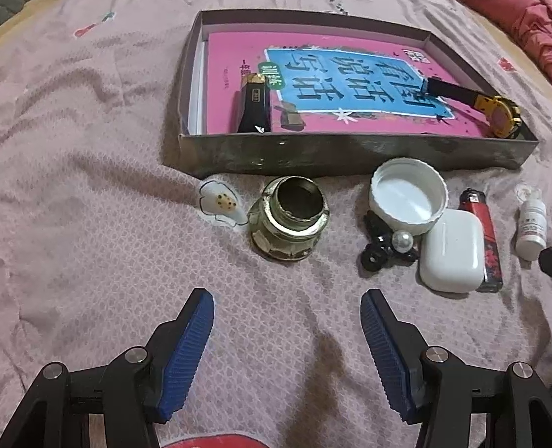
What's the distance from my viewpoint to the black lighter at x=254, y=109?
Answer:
About 18.0 centimeters
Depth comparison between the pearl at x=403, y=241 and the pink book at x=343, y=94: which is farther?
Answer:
The pink book
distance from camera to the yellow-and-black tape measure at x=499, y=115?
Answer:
About 21.7 centimeters
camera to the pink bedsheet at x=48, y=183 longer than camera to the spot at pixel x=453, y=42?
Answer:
No
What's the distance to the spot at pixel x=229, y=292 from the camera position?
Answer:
About 14.3 centimeters
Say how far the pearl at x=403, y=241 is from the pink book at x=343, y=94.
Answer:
About 14.0 centimeters
